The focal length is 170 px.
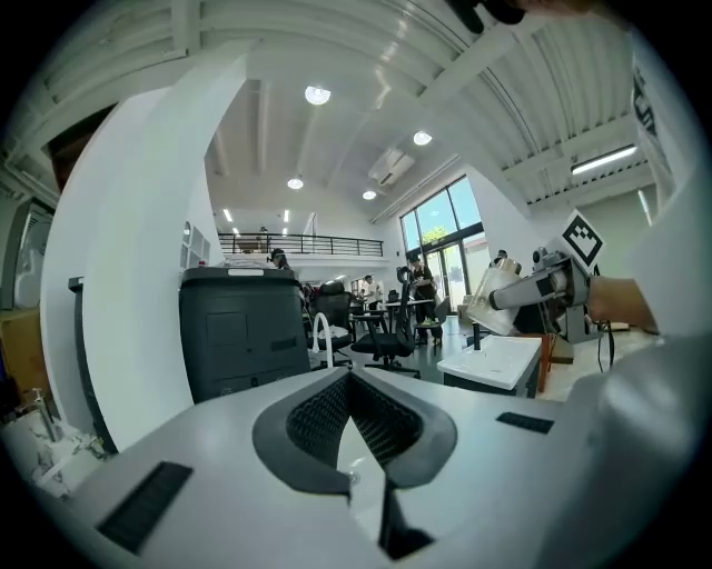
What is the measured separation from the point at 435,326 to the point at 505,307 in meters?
1.815

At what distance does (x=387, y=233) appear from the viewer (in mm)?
6089

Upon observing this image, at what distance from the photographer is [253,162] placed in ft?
12.138

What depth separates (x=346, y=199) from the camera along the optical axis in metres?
5.569

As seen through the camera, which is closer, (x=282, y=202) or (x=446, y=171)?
(x=446, y=171)

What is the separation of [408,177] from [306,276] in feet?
15.184

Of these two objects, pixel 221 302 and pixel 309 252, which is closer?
pixel 221 302

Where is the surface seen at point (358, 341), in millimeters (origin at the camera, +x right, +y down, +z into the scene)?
(65, 521, 1494)

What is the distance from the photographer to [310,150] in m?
3.686

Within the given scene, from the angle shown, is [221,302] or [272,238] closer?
[221,302]

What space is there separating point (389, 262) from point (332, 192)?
10.520 ft

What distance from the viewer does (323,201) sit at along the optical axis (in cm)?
523.1

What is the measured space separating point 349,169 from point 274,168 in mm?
2226

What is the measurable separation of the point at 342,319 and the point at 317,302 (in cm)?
36.0

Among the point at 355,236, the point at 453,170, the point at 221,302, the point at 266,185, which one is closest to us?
the point at 221,302

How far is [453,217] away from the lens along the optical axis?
4017 millimetres

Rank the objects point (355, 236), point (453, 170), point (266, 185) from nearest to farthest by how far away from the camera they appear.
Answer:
point (453, 170), point (266, 185), point (355, 236)

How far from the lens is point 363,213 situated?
19.660ft

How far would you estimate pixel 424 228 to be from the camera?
4.933 m

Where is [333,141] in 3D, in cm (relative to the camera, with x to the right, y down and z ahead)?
(-47.7, -373.7, 354.7)

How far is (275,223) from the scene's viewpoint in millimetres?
5310

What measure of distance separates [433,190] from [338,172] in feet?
9.317

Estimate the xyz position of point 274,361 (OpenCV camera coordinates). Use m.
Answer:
(-0.284, 0.281, 0.552)
